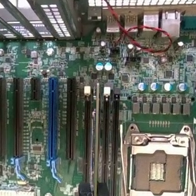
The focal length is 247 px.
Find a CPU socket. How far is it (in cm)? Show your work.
Location: (158, 170)
Edge pixels: (128, 170), (193, 170)
Apparent size = 193 − 128 = 65 px
True size ≈ 7.0 cm
Depth = focal length × true size / apparent size = 247 × 7.0 / 65 = 26.6 cm
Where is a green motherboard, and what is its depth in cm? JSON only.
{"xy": [33, 130], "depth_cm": 28.3}
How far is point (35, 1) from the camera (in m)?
0.172
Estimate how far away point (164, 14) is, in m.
0.230
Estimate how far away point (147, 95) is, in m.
0.265
